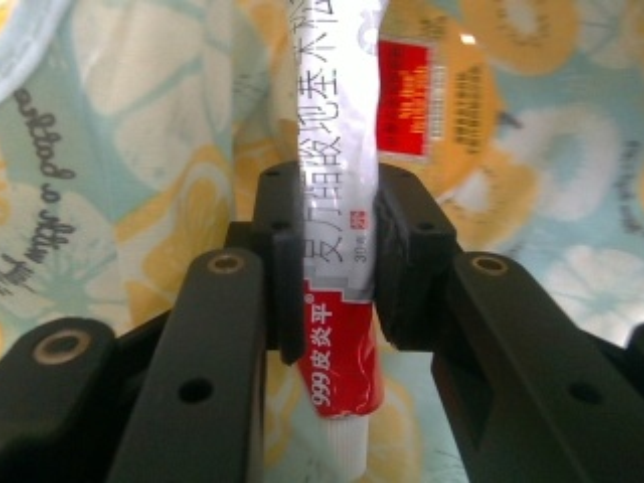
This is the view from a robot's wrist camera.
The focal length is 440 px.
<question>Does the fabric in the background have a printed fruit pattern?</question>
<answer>Yes, the fabric in the background has a printed fruit pattern.</answer>
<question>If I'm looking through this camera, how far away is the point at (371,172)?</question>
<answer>about 89 millimetres</answer>
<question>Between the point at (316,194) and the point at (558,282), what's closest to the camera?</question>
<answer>the point at (316,194)</answer>
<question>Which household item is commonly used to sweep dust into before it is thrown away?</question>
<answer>A dustpan</answer>
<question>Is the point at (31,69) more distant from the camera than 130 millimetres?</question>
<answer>no</answer>
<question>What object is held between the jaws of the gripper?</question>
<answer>A white and red tube</answer>
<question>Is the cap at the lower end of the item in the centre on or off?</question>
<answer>On</answer>
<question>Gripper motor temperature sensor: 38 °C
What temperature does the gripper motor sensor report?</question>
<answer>The gripper motor sensor reports a temperature of 38 °C.</answer>
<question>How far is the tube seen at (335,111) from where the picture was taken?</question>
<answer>about 83 millimetres</answer>
